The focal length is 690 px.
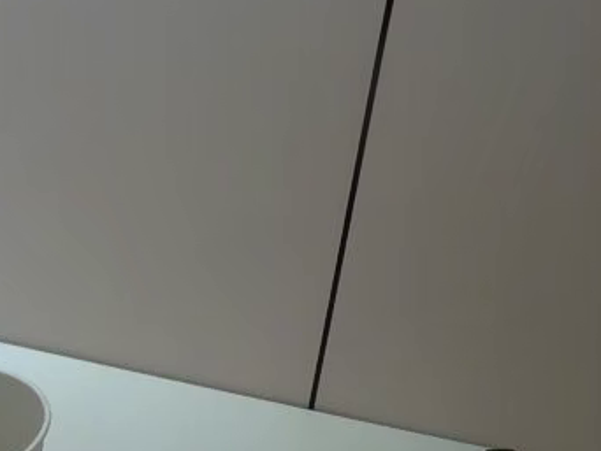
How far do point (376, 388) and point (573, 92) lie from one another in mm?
245

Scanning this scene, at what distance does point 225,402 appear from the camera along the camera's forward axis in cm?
51.2

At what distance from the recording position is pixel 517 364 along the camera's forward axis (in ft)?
1.563

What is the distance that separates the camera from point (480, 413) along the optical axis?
496 mm

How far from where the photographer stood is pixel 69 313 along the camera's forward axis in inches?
20.85

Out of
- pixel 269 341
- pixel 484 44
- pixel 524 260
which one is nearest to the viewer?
pixel 484 44

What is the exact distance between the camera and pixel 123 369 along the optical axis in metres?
0.538

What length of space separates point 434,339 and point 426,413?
6.4 centimetres

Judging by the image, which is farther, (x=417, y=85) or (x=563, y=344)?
(x=563, y=344)

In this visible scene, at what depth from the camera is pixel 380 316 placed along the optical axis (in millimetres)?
483

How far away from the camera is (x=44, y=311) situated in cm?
53.3

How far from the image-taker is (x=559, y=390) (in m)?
0.477

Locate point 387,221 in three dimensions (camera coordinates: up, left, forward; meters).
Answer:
(0.002, -0.058, 0.458)

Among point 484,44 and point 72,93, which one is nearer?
point 484,44

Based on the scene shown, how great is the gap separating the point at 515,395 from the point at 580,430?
5.6cm

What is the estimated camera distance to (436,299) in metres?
0.471

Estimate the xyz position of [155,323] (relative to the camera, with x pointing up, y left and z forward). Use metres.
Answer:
(-0.074, 0.108, 0.519)

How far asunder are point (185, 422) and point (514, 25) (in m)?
0.338

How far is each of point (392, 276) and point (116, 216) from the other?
19.7cm

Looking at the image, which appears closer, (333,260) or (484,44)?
(484,44)

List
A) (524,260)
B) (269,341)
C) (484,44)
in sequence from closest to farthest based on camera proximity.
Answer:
(484,44)
(524,260)
(269,341)

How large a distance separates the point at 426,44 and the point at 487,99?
4.9cm

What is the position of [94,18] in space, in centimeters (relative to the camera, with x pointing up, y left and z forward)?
(12.9, 12.8, 44.6)
